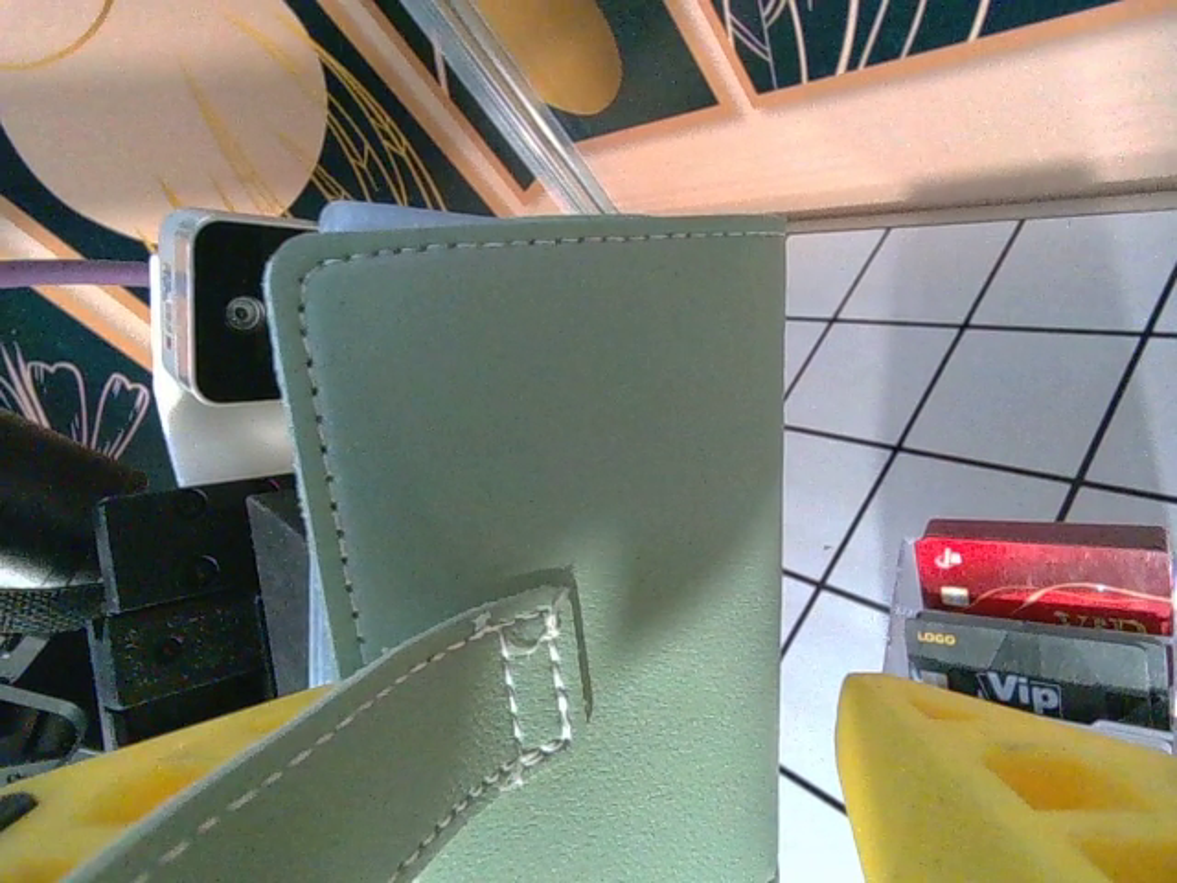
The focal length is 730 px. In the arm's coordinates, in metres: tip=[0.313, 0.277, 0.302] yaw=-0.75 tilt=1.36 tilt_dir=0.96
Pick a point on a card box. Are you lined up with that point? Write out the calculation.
Card box: pixel (1039, 617)
Where the gripper would land if it went straight down: (650, 752)
Error right in the image ≈ 0.063 m
Error up in the image ≈ 0.128 m
Image right, in the arm's axes = (cos(yaw), sin(yaw)) = (cos(-0.75), sin(-0.75)) = (0.732, -0.682)
Image up, in the arm's axes = (-sin(yaw), cos(yaw)) = (0.682, 0.732)
Move = error right × image right + error up × image up = 0.063 × (0.732, -0.682) + 0.128 × (0.682, 0.732) = (0.133, 0.051) m
Goal = tip + move = (0.313, 0.277) + (0.133, 0.051) = (0.446, 0.328) m
Distance to move = √(0.133² + 0.051²) = 0.142 m
Lined up (within 0.02 m)? 0.142 ≥ 0.02, so no
